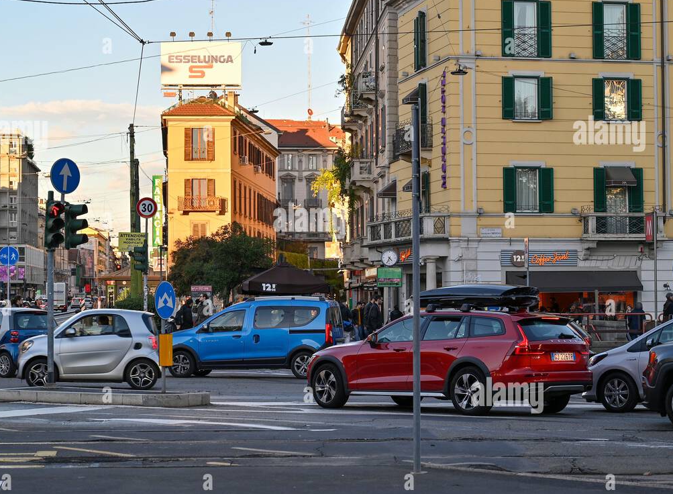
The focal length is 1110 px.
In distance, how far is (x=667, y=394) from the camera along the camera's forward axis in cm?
1534

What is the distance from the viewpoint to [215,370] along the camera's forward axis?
28.8 metres

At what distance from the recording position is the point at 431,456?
1227cm

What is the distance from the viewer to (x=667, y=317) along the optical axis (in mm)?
34030

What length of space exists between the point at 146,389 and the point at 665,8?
28.1 m

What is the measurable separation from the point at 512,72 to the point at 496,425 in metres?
27.3

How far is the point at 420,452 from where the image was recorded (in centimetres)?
1137

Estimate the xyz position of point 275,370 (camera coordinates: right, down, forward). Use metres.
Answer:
(-1.68, 3.38, 30.34)

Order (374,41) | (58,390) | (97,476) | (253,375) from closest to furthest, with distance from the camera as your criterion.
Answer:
(97,476) → (58,390) → (253,375) → (374,41)

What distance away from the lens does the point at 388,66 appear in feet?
159

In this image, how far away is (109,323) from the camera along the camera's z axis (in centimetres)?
2249

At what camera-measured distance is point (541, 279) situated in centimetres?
4116

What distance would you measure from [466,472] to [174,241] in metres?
67.0

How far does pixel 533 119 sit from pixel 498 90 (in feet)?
5.53

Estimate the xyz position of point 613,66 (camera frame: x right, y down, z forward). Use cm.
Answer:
(1039, -675, 4177)

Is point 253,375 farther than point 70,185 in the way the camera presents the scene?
Yes

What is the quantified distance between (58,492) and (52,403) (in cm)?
1001

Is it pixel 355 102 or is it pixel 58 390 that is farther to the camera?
pixel 355 102

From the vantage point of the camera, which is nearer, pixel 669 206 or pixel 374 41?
pixel 669 206

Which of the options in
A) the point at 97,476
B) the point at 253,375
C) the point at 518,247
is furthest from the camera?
the point at 518,247

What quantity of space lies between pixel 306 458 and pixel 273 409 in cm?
633

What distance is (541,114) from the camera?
41255 millimetres

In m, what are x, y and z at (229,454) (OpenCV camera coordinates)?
(-1.22, 2.37, 12.62)
